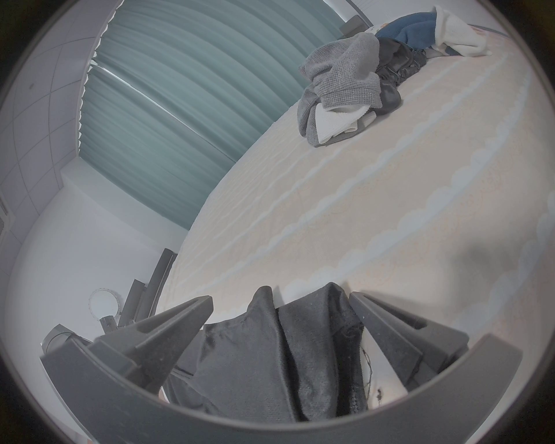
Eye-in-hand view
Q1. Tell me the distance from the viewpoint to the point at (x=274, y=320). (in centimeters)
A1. 11.5 cm

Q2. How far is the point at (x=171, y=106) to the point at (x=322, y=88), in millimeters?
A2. 1637 mm

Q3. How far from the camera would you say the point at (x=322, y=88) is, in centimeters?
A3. 16.3 cm

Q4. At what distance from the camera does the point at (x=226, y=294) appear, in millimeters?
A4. 224 mm

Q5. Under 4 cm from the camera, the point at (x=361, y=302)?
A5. no

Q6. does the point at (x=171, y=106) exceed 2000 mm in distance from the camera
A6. no

